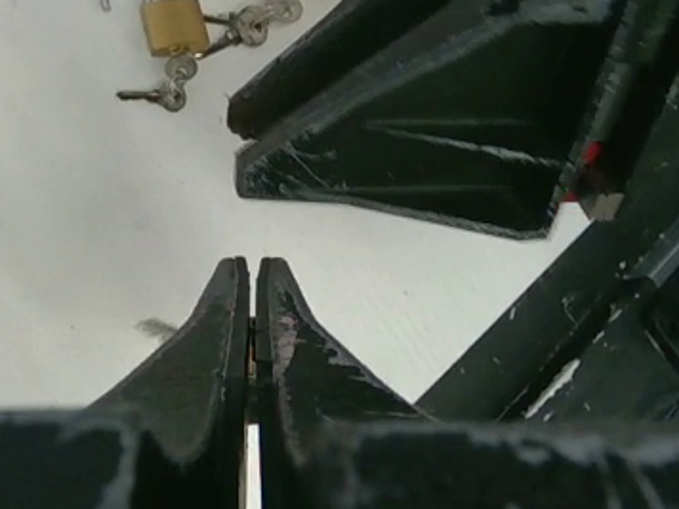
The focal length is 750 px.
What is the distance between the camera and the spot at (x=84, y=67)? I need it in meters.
It's roughly 0.342 meters from the lens.
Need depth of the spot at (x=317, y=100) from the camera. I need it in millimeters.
The spot at (x=317, y=100) sits about 180 millimeters away.
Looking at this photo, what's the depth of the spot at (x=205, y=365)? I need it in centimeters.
I'd say 9.3 centimeters.
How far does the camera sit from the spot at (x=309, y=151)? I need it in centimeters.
Close to 18.1 centimeters.
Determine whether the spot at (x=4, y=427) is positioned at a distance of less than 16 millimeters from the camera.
Nope
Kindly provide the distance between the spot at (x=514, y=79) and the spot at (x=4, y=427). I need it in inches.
About 6.2 inches.
